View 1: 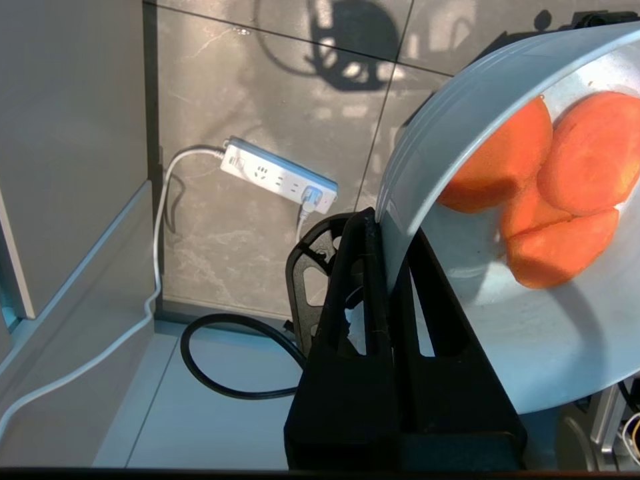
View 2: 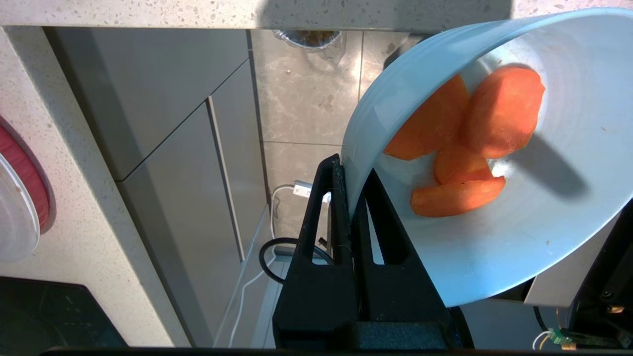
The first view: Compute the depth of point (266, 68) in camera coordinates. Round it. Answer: 70 cm
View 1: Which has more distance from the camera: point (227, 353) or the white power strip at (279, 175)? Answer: point (227, 353)
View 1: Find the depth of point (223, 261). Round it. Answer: 93 cm
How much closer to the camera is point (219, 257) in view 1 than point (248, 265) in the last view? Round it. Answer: 21 cm
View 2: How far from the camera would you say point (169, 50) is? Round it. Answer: 58 cm
